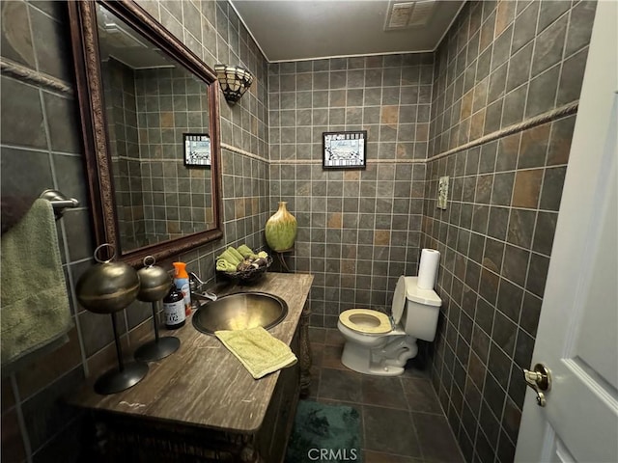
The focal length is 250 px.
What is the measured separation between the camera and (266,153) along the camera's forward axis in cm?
225

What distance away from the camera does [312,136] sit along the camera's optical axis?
7.32 feet

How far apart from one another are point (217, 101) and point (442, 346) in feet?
6.76

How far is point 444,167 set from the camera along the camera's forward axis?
1725 millimetres

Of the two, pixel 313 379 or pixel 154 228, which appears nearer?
pixel 154 228

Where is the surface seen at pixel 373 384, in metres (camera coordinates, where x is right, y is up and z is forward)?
(0.47, -1.12, 1.81)

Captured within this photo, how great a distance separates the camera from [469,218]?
1338 mm

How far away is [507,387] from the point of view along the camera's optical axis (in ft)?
3.21

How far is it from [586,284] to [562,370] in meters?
0.21

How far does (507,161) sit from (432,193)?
3.03 feet

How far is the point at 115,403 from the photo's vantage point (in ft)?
2.12

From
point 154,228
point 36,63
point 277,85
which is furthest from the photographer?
point 277,85

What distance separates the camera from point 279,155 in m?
2.30

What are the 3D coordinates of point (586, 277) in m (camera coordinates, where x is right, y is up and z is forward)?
(0.55, -0.09, 0.49)

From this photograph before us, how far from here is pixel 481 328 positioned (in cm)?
118

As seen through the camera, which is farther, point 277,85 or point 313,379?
point 277,85

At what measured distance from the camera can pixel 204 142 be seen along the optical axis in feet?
4.21

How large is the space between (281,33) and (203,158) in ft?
3.95

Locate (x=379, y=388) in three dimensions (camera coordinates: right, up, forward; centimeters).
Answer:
(50, -112, 177)

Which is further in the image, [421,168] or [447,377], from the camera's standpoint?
[421,168]

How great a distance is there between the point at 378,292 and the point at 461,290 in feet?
3.29

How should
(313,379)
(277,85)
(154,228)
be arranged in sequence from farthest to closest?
(277,85), (313,379), (154,228)

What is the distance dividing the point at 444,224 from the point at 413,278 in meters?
0.52
